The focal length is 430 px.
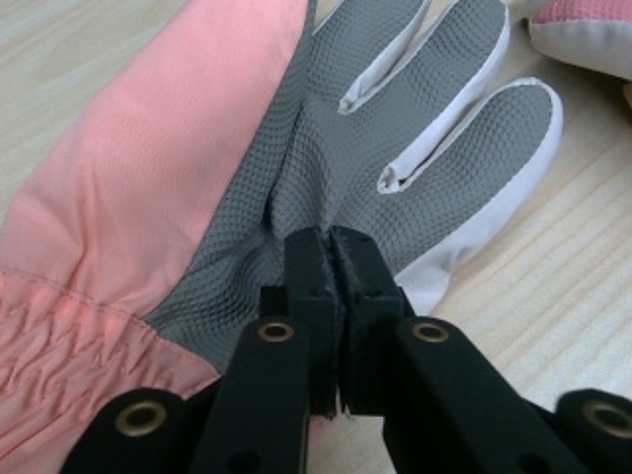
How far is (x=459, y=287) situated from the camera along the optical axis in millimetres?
130

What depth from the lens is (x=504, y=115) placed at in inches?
4.34

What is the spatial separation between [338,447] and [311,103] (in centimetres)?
9.5

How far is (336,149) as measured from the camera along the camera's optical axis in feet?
0.39

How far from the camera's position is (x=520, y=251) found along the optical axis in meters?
0.14

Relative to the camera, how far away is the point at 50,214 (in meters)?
0.11

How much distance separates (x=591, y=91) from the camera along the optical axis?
0.523 feet

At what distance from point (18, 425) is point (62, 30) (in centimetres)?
14.2

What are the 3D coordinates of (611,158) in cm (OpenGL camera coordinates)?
(9.9, 2.6, -15.0)

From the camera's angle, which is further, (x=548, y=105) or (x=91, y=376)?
(x=548, y=105)

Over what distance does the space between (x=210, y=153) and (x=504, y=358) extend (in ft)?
0.34

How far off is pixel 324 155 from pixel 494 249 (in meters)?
0.06

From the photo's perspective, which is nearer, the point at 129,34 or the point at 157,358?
the point at 157,358

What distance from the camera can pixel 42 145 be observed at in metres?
0.14

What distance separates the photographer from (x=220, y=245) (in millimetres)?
110

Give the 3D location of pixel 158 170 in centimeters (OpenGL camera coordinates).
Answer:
(-4.4, 1.9, -11.8)

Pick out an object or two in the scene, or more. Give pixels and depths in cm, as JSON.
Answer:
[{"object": "wooden table", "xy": [579, 297], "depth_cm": 13.2}]
